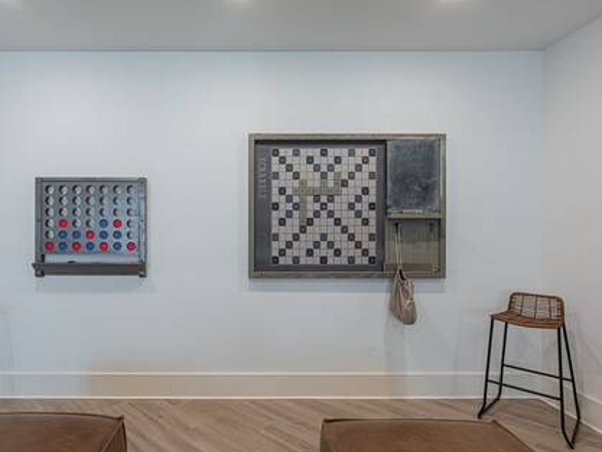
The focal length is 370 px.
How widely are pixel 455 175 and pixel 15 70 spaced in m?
3.03

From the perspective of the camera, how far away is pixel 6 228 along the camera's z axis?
2.14 meters

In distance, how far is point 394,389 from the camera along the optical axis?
259 centimetres

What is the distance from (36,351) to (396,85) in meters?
2.99

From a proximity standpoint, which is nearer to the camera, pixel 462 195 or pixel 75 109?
pixel 75 109

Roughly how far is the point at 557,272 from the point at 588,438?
0.93 metres

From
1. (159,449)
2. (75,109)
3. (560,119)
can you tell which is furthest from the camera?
(560,119)

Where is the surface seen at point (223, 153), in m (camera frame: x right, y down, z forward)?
(-0.54, -0.48, 2.41)

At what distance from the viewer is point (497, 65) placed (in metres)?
2.73

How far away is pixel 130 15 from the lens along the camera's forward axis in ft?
6.29

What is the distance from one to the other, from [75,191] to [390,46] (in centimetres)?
227

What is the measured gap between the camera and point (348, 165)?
2537mm

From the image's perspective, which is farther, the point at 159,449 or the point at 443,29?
the point at 443,29

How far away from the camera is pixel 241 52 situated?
7.97ft

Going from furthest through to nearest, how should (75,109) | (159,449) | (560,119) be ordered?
(560,119) > (75,109) > (159,449)

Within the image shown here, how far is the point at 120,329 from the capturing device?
2.27 m

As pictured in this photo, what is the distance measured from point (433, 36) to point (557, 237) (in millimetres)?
1485

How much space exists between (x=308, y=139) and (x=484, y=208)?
1.27 metres

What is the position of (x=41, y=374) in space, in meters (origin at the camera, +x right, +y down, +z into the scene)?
(-1.73, 0.99, 2.15)

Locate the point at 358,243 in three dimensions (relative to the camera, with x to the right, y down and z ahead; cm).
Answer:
(35, 12, 254)

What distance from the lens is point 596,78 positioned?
2.44 meters

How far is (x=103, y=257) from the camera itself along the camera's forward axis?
2.24 m

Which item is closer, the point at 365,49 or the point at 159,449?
the point at 159,449
